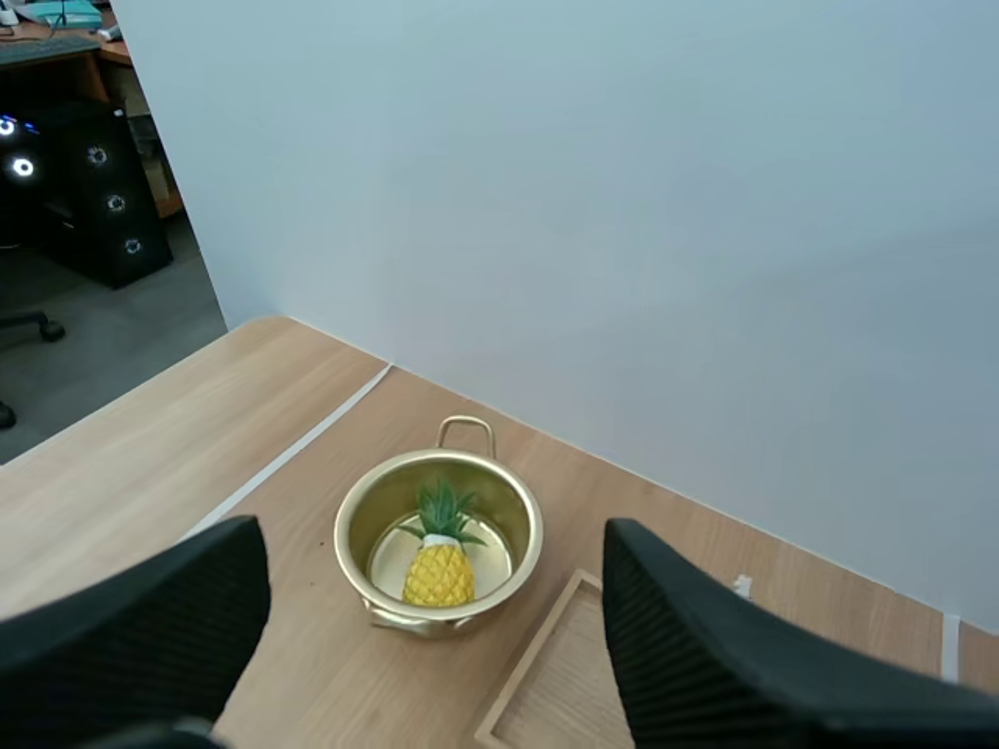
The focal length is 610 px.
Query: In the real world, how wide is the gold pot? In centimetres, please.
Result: 16.2 cm
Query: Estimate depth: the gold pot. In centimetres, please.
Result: 53.4 cm
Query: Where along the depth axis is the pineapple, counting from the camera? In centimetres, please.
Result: 47.1 cm
